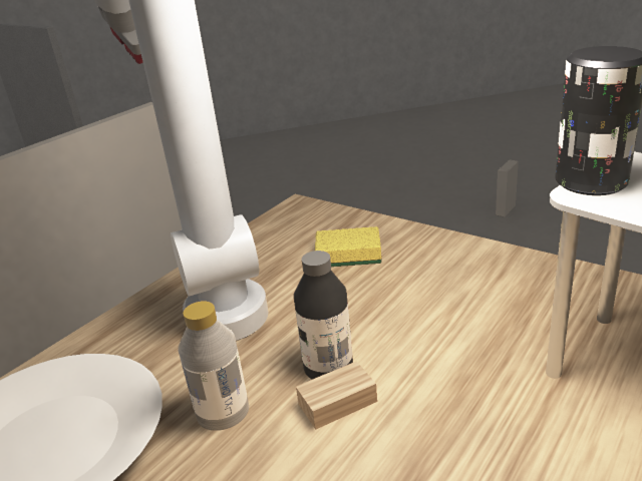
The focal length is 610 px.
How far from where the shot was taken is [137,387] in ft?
2.245

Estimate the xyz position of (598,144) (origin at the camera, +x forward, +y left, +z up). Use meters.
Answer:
(0.530, -0.243, 0.084)

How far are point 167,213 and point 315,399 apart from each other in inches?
32.81

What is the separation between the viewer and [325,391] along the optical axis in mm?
634

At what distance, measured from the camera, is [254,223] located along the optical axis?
3.413ft

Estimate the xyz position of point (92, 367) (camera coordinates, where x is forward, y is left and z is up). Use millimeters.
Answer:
(721, 264, -147)

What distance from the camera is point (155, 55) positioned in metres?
0.610

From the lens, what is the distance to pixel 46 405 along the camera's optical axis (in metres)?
0.692

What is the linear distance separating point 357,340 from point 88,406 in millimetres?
310

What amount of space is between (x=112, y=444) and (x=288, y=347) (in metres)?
0.220

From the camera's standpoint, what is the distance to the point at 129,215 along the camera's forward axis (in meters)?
1.281

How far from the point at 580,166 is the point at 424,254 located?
1.226ft

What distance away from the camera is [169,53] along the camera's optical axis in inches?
23.92

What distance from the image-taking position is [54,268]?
1.170m

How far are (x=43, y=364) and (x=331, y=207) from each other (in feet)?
1.709

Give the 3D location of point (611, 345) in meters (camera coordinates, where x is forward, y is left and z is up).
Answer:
(0.688, -0.330, -0.119)

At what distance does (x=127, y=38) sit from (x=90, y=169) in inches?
14.52

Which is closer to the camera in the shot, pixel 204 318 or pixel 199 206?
pixel 204 318

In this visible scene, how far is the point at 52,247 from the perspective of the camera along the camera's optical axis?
1157 millimetres
